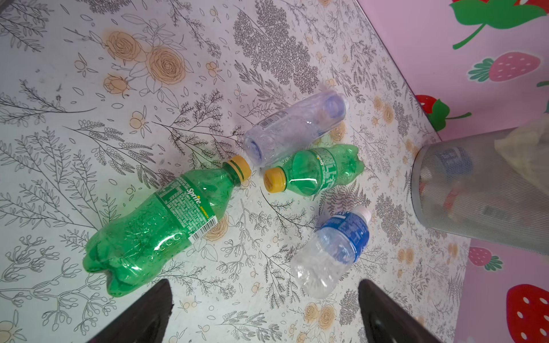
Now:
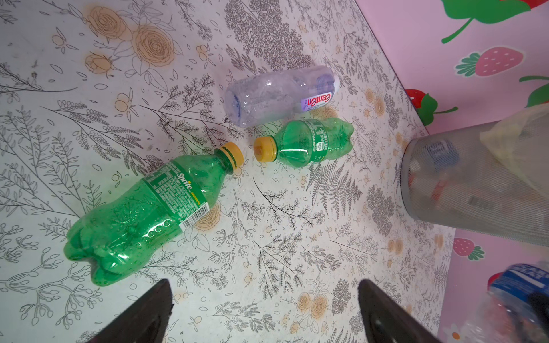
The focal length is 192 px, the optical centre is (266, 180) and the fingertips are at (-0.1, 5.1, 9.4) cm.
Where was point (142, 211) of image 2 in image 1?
[154, 224]
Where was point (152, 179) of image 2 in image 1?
[164, 194]
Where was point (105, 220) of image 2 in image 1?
[120, 232]
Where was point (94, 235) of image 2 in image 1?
[109, 247]
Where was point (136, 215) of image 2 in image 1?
[148, 228]
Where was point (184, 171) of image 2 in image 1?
[194, 186]
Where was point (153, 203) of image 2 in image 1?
[165, 217]
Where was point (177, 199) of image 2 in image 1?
[187, 213]
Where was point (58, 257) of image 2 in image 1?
[76, 267]
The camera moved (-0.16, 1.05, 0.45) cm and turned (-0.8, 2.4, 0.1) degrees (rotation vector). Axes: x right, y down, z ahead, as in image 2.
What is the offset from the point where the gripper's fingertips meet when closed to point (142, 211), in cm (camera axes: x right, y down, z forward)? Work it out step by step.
Match in image 1: (154, 224)
Lens distortion: small, but non-square pixels can throw off triangulation
Estimated depth ≈ 15.7 cm
Right of the camera ≈ -10.2 cm
Down from the camera ≈ 2.3 cm
From the fingertips = (right, down, depth) - fingertips = (-10.2, 2.3, 15.7) - (-0.1, 5.1, 9.4) = (-10.1, -2.8, 6.3) cm
Between the fingers? no
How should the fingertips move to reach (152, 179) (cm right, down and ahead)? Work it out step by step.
Match in image 1: (164, 194)
Lens distortion: small, but non-square pixels can throw off triangulation
Estimated depth ≈ 16.8 cm
Right of the camera = (x - centre x) · depth / focal length = (152 - 266) · 16.8 / 192 = -10.0 cm
Down from the camera = (y - centre y) · depth / focal length = (179 - 180) · 16.8 / 192 = -0.1 cm
From the fingertips = (right, down, depth) - fingertips = (-10.0, -0.1, 16.8) - (-0.1, 5.1, 9.4) = (-9.9, -5.2, 7.4) cm
Between the fingers? no
